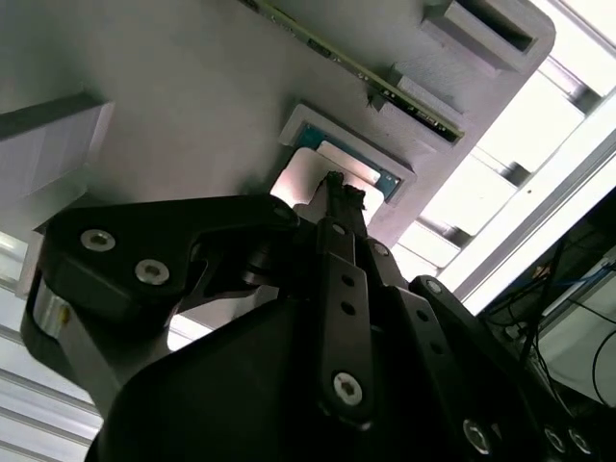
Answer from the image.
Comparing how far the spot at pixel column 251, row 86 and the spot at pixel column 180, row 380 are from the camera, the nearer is the spot at pixel column 180, row 380.
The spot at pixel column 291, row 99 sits 15.8 centimetres from the camera.
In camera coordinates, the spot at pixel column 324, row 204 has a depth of 14.6 centimetres.
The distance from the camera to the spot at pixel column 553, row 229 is 18.8 centimetres.
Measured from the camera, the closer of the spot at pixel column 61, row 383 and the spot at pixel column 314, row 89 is the spot at pixel column 314, row 89.
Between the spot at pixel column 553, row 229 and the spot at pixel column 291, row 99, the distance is 14.4 centimetres.
